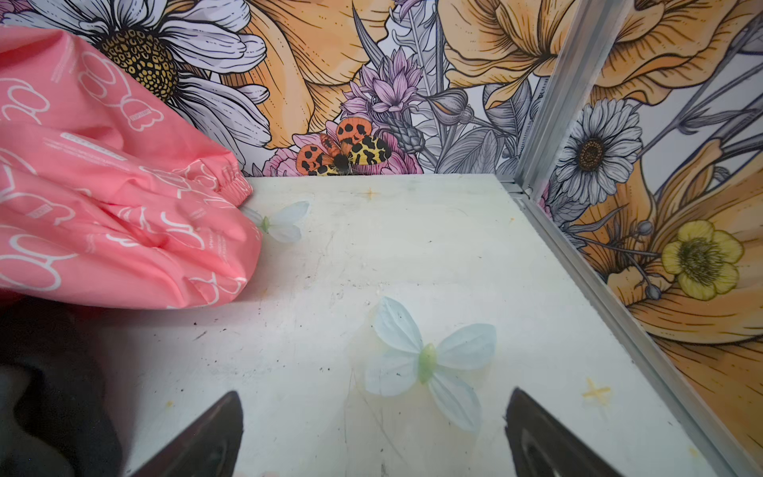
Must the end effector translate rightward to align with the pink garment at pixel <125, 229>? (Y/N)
N

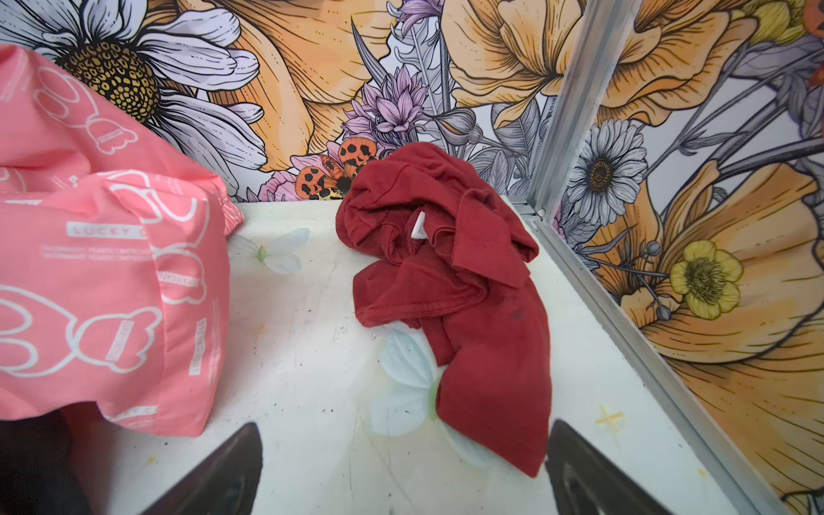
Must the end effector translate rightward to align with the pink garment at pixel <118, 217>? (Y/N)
N

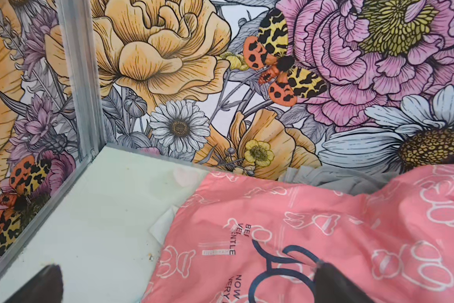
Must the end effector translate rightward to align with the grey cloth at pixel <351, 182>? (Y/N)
Y

